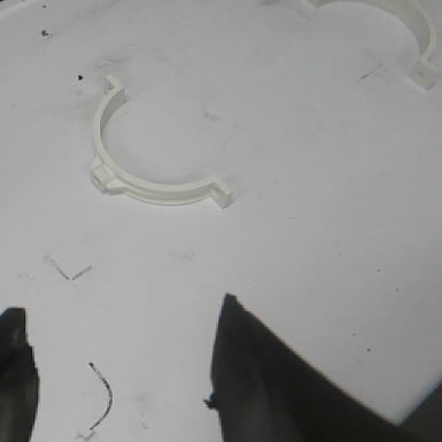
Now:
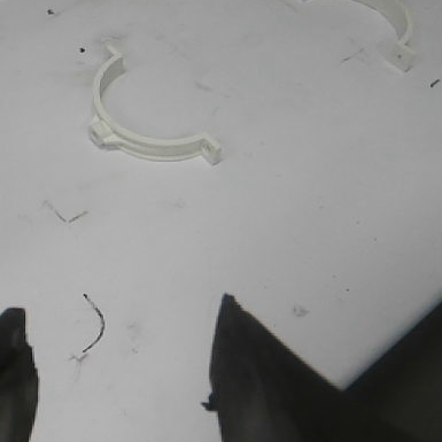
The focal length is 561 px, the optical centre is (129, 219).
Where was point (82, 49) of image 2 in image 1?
[80, 77]
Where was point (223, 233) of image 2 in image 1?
[235, 287]
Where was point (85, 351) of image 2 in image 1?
[92, 429]
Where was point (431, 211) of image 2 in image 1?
out of view
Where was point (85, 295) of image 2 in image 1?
[91, 364]
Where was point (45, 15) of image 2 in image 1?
[39, 37]
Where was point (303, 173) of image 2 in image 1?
[319, 214]
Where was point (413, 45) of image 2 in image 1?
[436, 56]
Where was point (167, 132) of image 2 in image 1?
[172, 170]
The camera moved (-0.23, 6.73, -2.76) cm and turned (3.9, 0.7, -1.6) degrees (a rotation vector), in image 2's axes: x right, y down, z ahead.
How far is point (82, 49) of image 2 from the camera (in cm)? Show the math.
In image 1: (80, 77)
Lens distortion: small
Corrected for the turn = (80, 77) rotated by (-3.9, -0.7, 1.6) degrees = (77, 115)
Parallax in y = 115 − 49 = 66 px
Pixels from centre = 115 − 219 = -104 px
Depth = (focal length × move down − pixels from centre × move ahead) / parallax = (561 × 6.73 − (-104) × (-2.76)) / 66 = (3775.53 − 287.04) / 66 = 3488.49 / 66 = 52.9 cm
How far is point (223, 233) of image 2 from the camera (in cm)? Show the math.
In image 1: (235, 287)
Lens distortion: small
Corrected for the turn = (235, 287) rotated by (-3.9, -0.7, 1.6) degrees = (227, 329)
Parallax in y = 329 − 233 = 96 px
Pixels from centre = 329 − 219 = 110 px
Depth = (focal length × move down − pixels from centre × move ahead) / parallax = (561 × 6.73 − 110 × (-2.76)) / 96 = (3775.53 − (-303.6)) / 96 = 4079.13 / 96 = 42.5 cm
